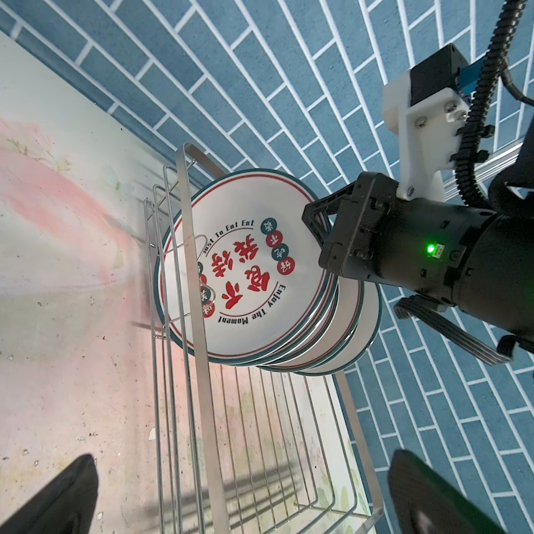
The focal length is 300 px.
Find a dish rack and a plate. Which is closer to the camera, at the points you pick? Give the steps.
Dish rack: at (255, 442), depth ≈ 41.2 cm
Plate: at (267, 288), depth ≈ 32.9 cm
Depths: 32.9 < 41.2
Answer: plate
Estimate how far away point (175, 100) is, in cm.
45.6
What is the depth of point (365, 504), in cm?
61.1
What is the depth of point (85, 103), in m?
0.395
